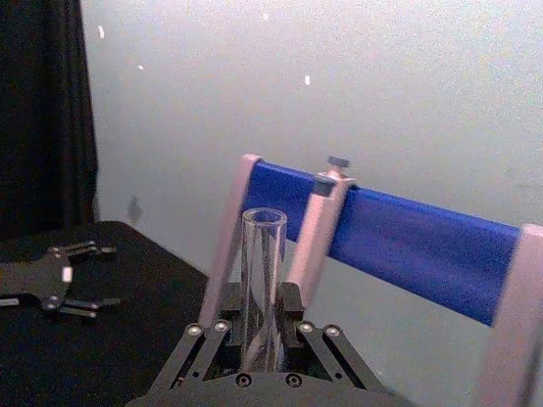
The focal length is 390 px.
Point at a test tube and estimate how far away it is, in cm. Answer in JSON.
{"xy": [261, 280], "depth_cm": 14.0}
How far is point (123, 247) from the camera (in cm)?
82.6
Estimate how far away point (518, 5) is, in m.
0.33
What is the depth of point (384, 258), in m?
0.31
